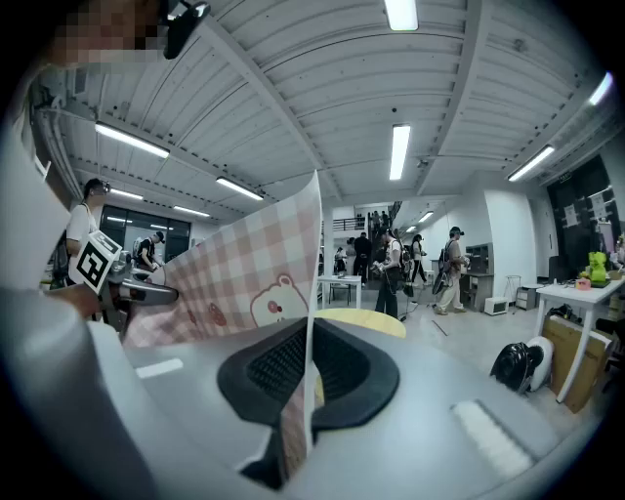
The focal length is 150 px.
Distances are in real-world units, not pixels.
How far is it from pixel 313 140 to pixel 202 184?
2.934 meters

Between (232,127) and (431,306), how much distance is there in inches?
198.95

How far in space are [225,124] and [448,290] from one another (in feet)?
15.402

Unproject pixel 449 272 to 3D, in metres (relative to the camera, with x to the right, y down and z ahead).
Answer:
(2.534, 0.501, 2.169)

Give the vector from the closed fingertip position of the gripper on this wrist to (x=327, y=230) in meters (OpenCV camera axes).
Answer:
(0.388, -0.503, 4.159)

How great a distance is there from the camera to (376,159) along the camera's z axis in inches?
96.42

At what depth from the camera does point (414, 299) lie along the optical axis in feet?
10.586

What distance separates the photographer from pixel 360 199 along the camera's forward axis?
3924mm

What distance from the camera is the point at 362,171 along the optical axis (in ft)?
9.429

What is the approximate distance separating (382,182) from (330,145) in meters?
1.745

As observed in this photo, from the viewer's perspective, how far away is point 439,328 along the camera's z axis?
1.774 m

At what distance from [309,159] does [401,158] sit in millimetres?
1608

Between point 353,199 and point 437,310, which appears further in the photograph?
point 353,199

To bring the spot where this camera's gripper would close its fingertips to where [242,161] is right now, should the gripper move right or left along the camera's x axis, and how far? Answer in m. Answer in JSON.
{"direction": "left", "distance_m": 1.392}

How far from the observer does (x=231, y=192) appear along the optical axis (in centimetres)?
360.9

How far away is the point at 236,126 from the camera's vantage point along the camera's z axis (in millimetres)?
1651

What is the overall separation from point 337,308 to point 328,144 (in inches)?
132.68

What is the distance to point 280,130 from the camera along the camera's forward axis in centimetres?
183.0

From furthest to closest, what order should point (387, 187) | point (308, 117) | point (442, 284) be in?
point (387, 187), point (442, 284), point (308, 117)

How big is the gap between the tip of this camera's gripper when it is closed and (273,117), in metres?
2.401

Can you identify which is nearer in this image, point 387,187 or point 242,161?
point 242,161

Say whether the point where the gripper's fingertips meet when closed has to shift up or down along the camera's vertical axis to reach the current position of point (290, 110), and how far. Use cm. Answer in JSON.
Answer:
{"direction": "up", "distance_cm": 178.7}

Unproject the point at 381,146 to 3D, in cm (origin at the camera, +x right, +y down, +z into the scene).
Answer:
(113.2, -168.8, 209.7)

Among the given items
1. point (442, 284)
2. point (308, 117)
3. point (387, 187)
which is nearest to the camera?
point (308, 117)

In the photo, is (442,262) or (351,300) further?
(351,300)

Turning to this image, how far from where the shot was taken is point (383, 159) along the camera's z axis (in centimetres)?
240.0

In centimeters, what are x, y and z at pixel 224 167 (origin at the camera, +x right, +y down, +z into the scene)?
(-186.8, -163.0, 255.1)
